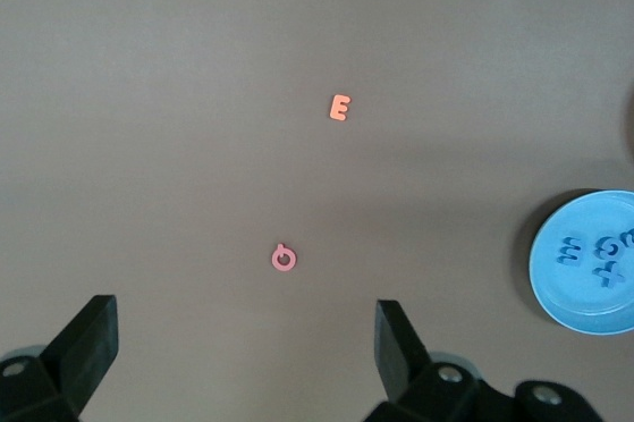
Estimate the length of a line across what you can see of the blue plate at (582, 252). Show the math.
Actual span: about 18.2 cm
Opposite edges: (581, 196), (581, 331)
Span in pixels = 331 - 196 = 135 px
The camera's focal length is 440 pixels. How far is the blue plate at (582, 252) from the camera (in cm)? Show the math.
Distance = focal length * actual span / span in pixels = 440 * 18.2 / 135 = 59.3 cm
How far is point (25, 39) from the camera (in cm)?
59.1
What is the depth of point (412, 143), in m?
0.586
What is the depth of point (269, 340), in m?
0.632
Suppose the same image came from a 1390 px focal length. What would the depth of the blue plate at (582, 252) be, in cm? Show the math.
Distance = focal length * actual span / span in pixels = 1390 * 18.2 / 135 = 187.4 cm
